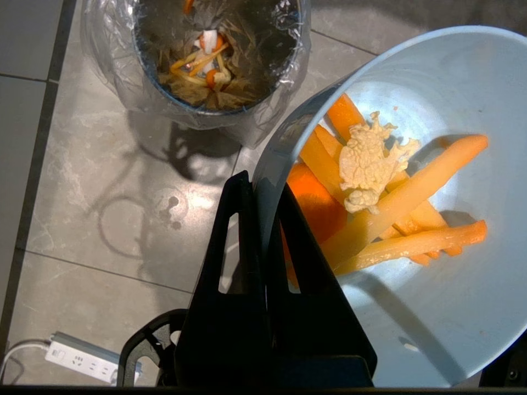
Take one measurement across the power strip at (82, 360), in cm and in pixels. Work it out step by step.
True size ≈ 6.4 cm
Edges: (79, 371), (89, 343)
Size in pixels = √((89 - 79)² + (371 - 343)²) = 30 px
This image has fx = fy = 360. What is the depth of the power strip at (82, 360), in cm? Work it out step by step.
Distance from the camera = focal length · true size / size in pixels = 360 · 6.4 / 30 = 76.8 cm
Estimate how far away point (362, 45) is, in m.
0.686
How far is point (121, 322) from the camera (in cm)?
80.9
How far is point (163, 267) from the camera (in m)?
0.780
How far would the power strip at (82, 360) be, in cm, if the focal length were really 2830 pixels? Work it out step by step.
Distance from the camera = focal length · true size / size in pixels = 2830 · 6.4 / 30 = 603.7 cm
